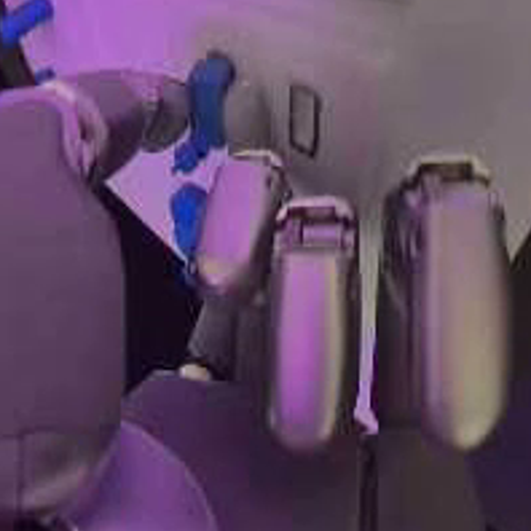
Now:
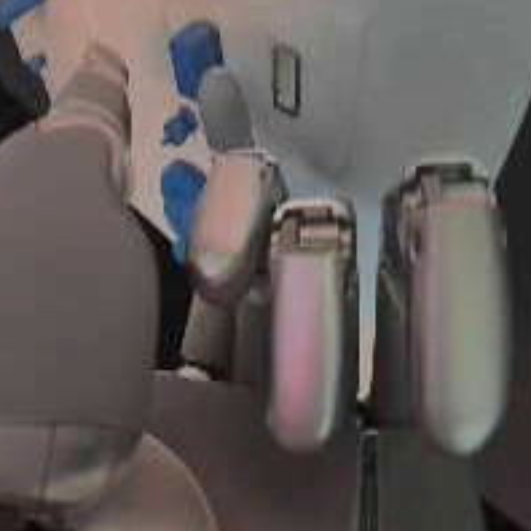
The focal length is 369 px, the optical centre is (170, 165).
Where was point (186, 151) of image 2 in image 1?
[197, 177]
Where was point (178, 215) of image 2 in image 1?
[188, 237]
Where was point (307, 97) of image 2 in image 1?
[326, 140]
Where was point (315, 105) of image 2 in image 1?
[335, 150]
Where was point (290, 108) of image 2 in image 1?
[308, 148]
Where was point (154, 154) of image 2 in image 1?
[165, 180]
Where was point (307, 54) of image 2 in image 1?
[328, 96]
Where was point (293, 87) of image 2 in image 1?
[311, 127]
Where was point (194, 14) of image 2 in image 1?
[207, 44]
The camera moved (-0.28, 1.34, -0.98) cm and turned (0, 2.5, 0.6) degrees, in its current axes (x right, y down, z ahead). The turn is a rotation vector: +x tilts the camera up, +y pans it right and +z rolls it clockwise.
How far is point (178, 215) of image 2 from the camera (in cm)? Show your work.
Same point in image 1: (188, 237)
Lens distortion: too large to triangulate
Depth ≈ 24.6 cm
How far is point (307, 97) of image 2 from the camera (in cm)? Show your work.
Same point in image 1: (326, 140)
Lens distortion: too large to triangulate
Depth ≈ 13.6 cm
